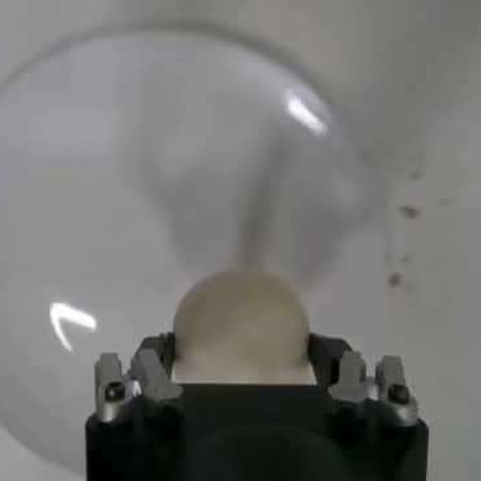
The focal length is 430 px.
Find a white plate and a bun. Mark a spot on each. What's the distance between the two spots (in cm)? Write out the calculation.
White plate: pixel (62, 234), depth ≈ 31.3 cm
Bun: pixel (241, 323), depth ≈ 22.5 cm
Offset in the image plane ≈ 13.6 cm
Depth offset = 31.3 − 22.5 = 8.8 cm
Straight-line distance = √(offset in the image plane² + depth offset²) = √(13.6² + 8.8²) = 16.2 cm
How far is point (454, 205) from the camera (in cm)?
35.0
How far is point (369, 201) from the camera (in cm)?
33.4
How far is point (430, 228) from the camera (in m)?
0.349
